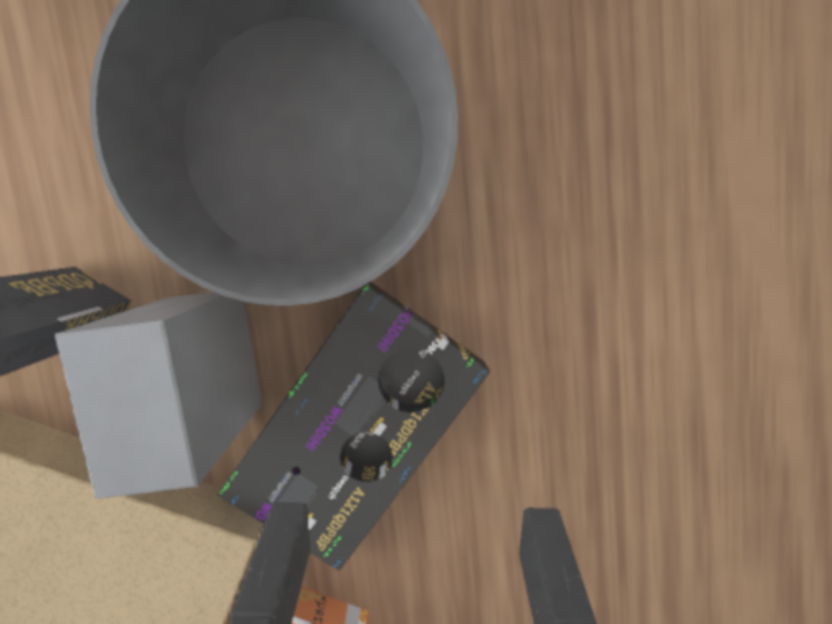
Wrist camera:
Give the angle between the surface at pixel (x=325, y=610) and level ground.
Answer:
roughly 90°
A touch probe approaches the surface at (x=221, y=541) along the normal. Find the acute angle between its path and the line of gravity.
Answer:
roughly 1°
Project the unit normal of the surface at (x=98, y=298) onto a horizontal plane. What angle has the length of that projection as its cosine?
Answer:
roughly 0°
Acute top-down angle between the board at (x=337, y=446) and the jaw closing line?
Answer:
roughly 55°
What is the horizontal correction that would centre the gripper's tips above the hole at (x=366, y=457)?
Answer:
roughly 1 in
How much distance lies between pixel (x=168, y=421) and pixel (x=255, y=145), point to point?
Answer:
roughly 5 in
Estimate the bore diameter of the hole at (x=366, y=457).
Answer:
roughly 1 in
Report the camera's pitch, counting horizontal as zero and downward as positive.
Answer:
roughly 80°
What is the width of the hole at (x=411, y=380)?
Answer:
roughly 1 in
